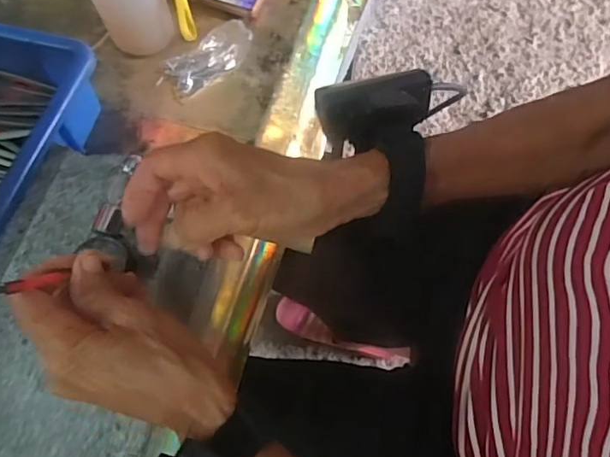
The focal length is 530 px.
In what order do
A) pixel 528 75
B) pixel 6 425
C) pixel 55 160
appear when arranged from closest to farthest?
pixel 6 425 → pixel 55 160 → pixel 528 75

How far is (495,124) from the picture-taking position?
31.7cm

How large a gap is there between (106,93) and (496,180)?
352mm

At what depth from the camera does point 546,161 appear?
0.313 m

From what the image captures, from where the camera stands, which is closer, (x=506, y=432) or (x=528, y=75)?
(x=506, y=432)

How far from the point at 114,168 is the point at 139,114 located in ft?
0.345

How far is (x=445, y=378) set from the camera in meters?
0.414

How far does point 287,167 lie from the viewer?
0.915ft

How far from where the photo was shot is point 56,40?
415 mm

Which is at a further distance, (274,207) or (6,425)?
(6,425)

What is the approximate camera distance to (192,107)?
48.1cm

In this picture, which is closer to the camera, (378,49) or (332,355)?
(332,355)

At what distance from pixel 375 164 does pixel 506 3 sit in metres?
1.129

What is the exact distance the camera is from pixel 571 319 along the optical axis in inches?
10.58

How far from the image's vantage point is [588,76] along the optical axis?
3.651 feet

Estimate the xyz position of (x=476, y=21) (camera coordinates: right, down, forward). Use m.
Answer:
(0.390, -0.473, 1.193)

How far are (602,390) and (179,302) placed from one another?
0.248 m

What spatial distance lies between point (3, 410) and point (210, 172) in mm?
201

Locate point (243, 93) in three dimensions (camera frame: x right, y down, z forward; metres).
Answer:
(-0.057, -0.126, 0.489)

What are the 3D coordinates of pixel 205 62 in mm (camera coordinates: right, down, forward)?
(-92, -155, 487)

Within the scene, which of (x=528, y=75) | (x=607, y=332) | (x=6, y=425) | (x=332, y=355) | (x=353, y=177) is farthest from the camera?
(x=528, y=75)

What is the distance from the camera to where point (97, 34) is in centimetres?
51.3

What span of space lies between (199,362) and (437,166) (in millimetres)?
166
